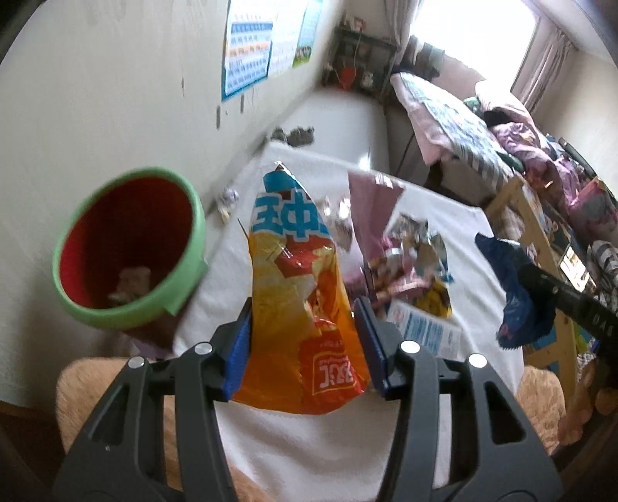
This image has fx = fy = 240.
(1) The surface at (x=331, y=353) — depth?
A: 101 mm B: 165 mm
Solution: A
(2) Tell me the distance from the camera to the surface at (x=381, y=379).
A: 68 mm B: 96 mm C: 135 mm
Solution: A
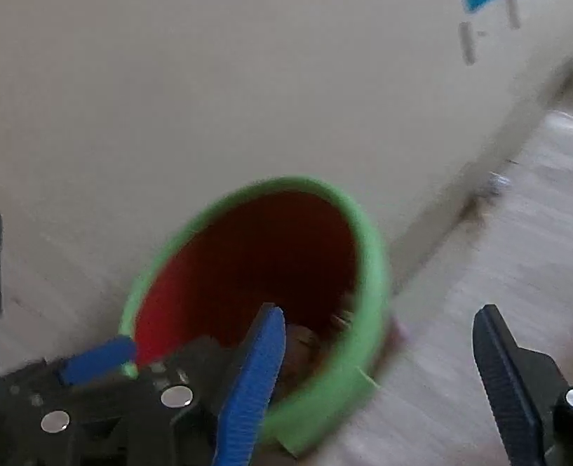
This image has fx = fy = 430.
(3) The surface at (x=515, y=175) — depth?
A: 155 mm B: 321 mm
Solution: B
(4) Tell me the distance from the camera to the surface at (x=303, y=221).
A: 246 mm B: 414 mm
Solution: B
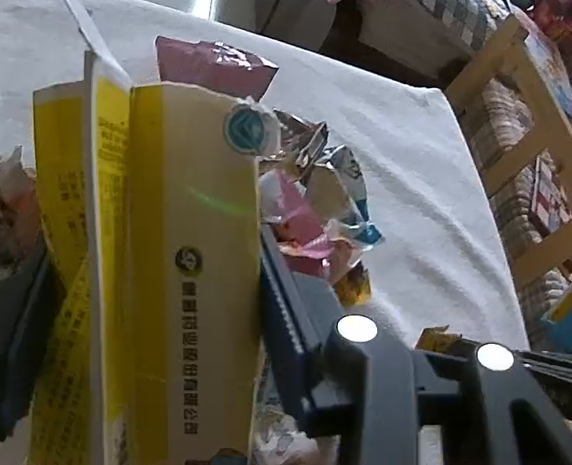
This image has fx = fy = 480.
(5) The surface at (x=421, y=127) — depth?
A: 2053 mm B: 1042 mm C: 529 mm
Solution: C
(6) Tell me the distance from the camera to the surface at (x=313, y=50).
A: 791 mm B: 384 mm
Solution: A
